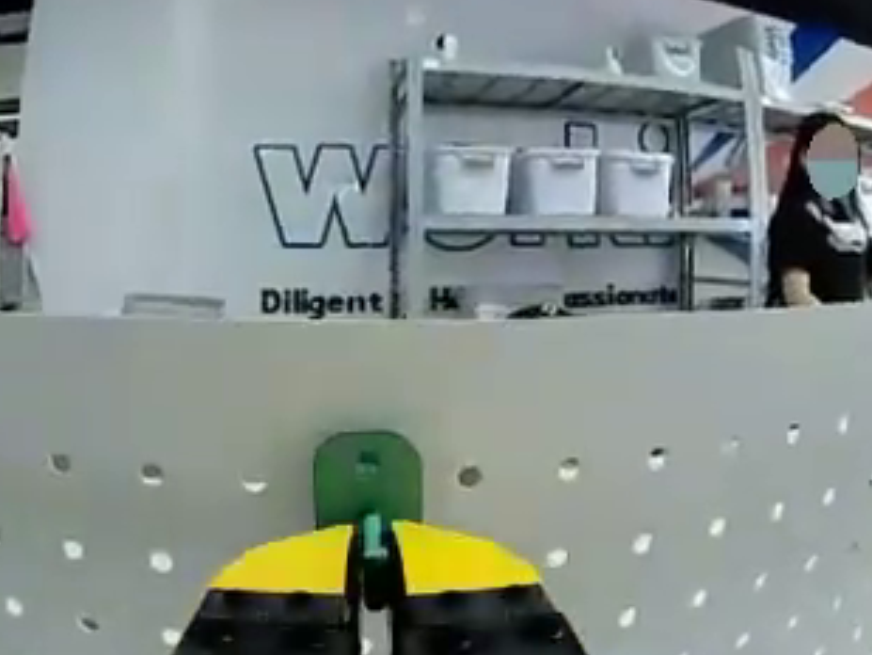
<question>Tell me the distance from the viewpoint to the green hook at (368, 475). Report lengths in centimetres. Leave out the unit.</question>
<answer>12.6</answer>
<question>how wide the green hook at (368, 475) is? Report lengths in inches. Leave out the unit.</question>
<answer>1.0</answer>
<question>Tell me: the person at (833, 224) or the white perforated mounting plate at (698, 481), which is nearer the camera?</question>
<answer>white perforated mounting plate</answer>
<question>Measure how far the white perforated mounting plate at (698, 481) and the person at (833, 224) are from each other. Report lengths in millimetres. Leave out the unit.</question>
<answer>1692</answer>
